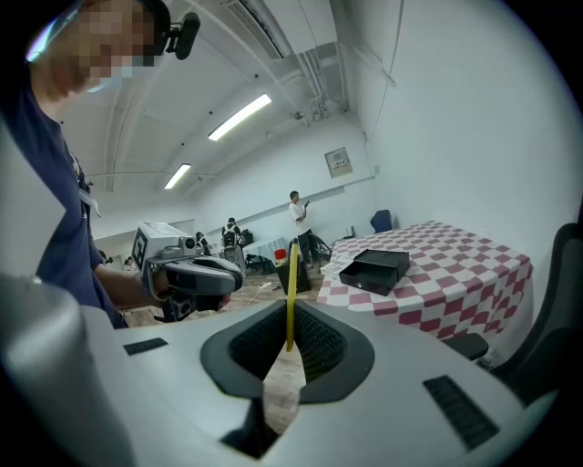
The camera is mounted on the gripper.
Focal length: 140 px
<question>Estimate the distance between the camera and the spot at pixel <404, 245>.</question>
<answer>2.5 feet</answer>
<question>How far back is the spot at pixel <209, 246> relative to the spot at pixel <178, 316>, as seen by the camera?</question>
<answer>13.7 feet</answer>
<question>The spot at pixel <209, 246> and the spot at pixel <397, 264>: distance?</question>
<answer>16.6 feet</answer>
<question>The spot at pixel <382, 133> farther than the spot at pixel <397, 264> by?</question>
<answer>3.3 feet</answer>
